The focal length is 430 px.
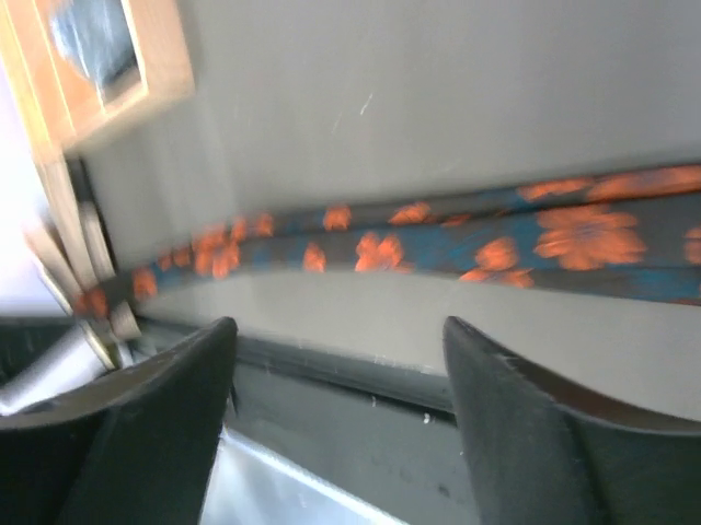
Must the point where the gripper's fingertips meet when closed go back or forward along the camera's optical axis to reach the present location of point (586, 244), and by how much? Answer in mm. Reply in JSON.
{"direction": "forward", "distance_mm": 58}

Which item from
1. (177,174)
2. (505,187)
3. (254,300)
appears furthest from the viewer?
(177,174)

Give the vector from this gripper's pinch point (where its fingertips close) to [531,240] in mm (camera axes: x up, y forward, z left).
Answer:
(34, 74, -98)

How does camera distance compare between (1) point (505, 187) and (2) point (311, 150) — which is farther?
(2) point (311, 150)

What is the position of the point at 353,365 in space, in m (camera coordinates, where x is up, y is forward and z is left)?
(-0.086, 0.370, -0.002)

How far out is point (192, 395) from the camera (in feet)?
0.341

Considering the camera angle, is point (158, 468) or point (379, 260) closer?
point (158, 468)

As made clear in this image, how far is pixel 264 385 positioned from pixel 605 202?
1.252 ft

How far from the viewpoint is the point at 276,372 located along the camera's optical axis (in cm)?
45.1

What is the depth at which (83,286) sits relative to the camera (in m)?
0.650

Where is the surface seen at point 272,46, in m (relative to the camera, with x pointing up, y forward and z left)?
(0.166, 0.321, 0.059)

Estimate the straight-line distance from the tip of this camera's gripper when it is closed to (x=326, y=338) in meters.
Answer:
0.235

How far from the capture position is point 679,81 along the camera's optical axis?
17.5 cm

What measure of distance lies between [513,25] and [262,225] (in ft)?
0.771

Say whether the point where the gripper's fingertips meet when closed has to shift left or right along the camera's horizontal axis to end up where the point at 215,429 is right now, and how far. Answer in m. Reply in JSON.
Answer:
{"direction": "left", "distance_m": 0.035}

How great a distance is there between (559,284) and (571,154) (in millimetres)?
68

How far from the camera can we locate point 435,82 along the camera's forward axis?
0.804 feet

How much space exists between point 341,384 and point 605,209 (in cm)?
26.6

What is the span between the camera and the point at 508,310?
0.840 ft

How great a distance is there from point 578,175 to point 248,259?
0.255m

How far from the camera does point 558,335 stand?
0.789 ft

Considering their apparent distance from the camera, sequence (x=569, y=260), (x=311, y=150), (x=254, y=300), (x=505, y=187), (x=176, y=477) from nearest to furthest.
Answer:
(x=176, y=477) < (x=569, y=260) < (x=505, y=187) < (x=311, y=150) < (x=254, y=300)

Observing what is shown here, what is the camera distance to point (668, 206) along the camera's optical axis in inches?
7.32

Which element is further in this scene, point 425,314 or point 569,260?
point 425,314

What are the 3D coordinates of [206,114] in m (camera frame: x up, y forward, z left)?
(0.143, 0.401, 0.135)

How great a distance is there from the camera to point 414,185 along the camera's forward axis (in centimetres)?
27.4

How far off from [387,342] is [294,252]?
0.335 feet
